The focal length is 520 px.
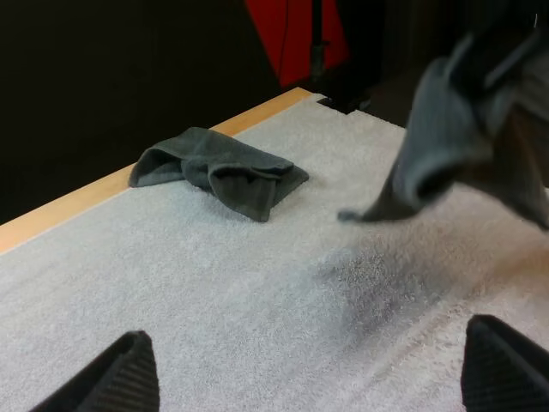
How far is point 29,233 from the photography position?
0.608 meters

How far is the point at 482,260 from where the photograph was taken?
0.526 metres

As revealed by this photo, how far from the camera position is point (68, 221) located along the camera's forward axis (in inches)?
24.86

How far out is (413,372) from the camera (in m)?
0.433

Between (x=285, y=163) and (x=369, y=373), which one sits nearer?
(x=369, y=373)

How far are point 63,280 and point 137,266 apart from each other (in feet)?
0.246

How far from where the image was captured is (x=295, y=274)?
1.761 ft

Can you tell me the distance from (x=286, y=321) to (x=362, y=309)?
73 millimetres

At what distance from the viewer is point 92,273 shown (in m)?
0.554

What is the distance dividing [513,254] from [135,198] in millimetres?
445

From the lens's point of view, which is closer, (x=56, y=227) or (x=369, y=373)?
(x=369, y=373)

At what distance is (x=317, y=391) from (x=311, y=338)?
55 mm

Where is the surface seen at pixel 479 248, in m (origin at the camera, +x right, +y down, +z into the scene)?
(0.200, 0.034, 0.542)

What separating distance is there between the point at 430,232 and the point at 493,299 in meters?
0.110

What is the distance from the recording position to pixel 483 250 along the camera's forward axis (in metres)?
0.539

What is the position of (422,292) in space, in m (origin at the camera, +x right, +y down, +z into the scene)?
(0.132, 0.074, 0.504)

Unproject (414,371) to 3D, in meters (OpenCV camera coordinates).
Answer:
(0.107, 0.129, 0.433)

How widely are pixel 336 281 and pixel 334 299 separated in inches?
0.92

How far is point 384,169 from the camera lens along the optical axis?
0.675m

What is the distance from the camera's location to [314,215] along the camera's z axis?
1.998 feet

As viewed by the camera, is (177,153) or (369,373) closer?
(369,373)
